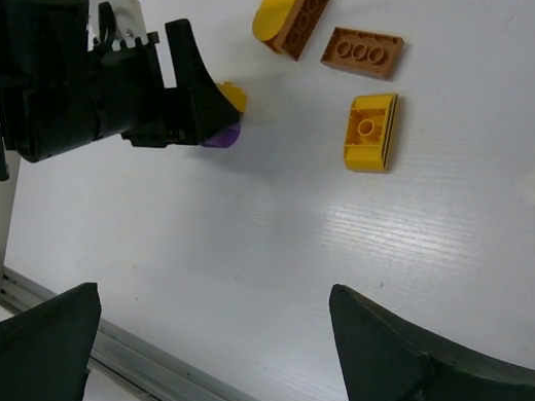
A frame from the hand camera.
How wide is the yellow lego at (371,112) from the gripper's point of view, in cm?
3 centimeters wide.

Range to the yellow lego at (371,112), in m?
0.32 meters or so.

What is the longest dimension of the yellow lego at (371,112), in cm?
I'd put the yellow lego at (371,112) at 6 centimeters.

